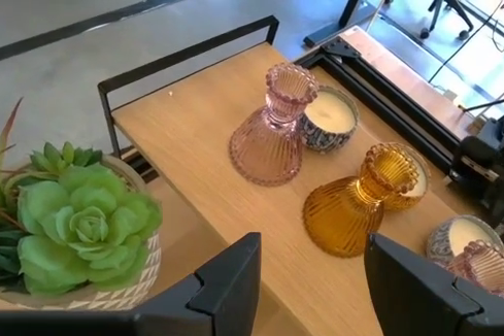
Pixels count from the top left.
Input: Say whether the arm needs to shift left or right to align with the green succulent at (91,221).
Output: left
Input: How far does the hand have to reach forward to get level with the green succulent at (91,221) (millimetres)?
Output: approx. 117 millimeters
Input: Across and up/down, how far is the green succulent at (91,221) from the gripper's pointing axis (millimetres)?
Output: left by 146 millimeters; down by 47 millimeters
